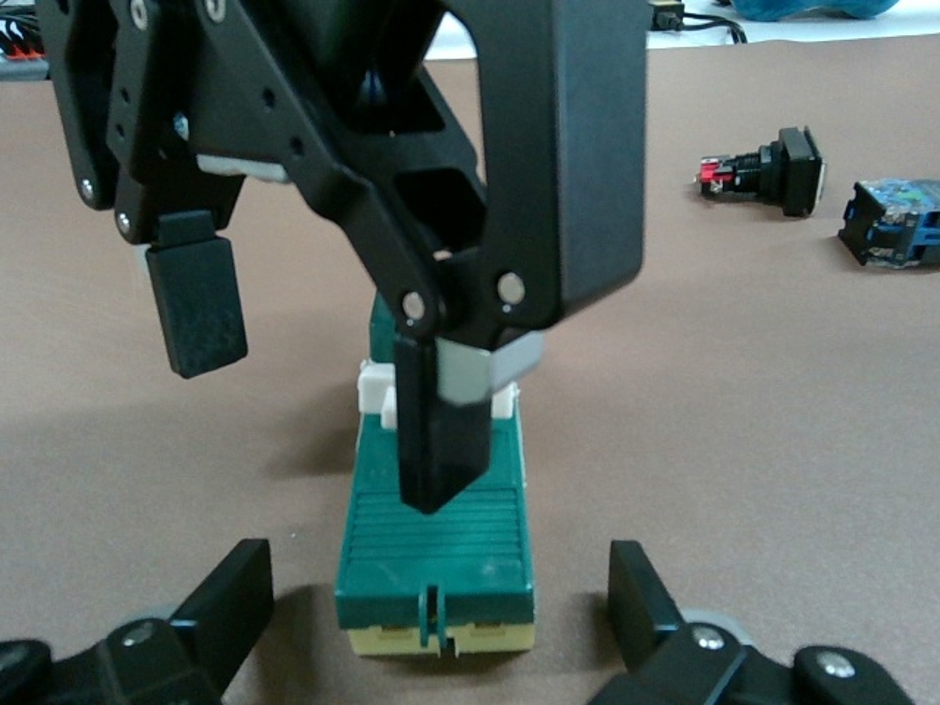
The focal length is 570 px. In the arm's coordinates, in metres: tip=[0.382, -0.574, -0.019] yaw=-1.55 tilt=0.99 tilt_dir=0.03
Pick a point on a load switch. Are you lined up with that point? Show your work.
Load switch: at (435, 551)
Where the gripper would land, going straight down: (438, 574)
Error right in the picture ≈ 0.004 m
Error up in the picture ≈ -0.020 m, ignoring height (the point only appears above the landing spot because of the viewpoint)
Picture right, in the arm's axes = (cos(yaw), sin(yaw)) = (cos(-1.55), sin(-1.55)) = (0.021, -1.000)
Picture up, in the arm's axes = (-sin(yaw), cos(yaw)) = (1.000, 0.021)
Move = error right · picture right + error up · picture up = 0.004 · (0.021, -1.000) + (-0.020) · (1.000, 0.021) = (-0.020, -0.004) m
Goal = tip + move = (0.382, -0.574) + (-0.020, -0.004) = (0.362, -0.578) m
Length of the move = √((-0.020)² + (-0.004)²) = 0.02040 m
Lined up (within 0.02 m)? 0.02040 ≥ 0.02, so no
